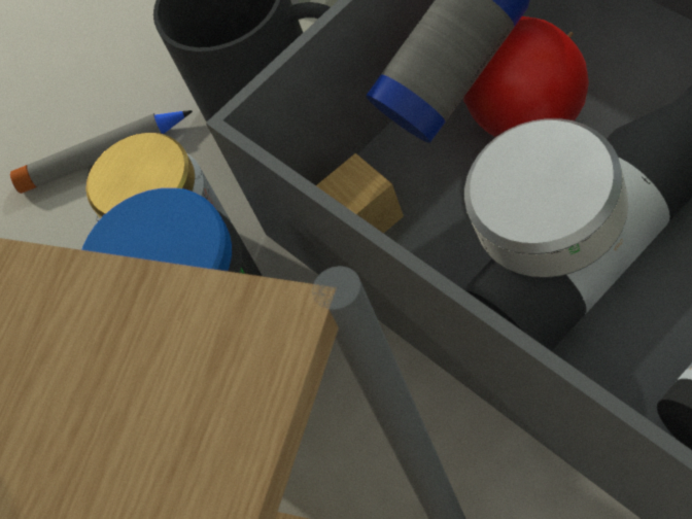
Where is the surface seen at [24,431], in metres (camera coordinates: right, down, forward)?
(-0.108, 0.058, 0.408)

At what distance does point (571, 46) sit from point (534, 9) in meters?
0.12

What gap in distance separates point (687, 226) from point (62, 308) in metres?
0.42

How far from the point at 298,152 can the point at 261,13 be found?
13.2cm

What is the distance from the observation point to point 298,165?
2.518 feet

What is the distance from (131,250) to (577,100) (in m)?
0.29

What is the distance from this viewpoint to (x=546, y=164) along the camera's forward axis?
0.65m

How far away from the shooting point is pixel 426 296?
625 mm

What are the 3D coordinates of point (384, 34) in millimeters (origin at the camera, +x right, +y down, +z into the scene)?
(24, -141, 760)

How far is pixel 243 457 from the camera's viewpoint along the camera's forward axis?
0.38m

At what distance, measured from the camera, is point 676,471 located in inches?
21.26

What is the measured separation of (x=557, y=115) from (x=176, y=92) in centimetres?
29.6

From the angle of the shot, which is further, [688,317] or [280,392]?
[688,317]

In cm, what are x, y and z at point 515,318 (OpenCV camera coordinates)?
(9.1, 3.2, 65.2)

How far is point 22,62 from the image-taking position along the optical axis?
0.94 m

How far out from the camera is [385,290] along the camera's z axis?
678 mm

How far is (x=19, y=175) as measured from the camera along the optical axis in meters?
0.85

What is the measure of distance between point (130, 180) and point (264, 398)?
0.34m

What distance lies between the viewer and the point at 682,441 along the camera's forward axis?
643mm
